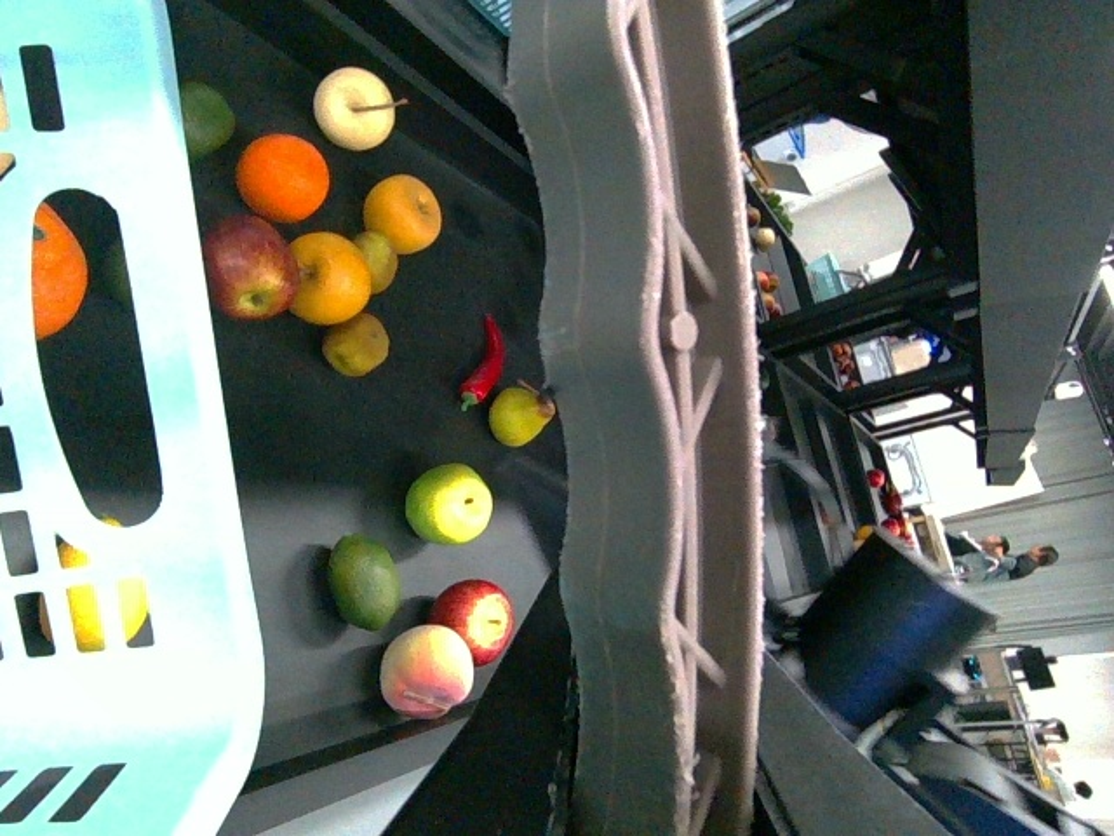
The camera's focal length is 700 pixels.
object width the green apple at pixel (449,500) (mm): 78
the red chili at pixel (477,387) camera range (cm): 76.7
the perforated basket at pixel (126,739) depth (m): 0.221
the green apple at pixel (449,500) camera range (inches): 24.3
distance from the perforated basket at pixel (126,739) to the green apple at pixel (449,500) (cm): 40.0
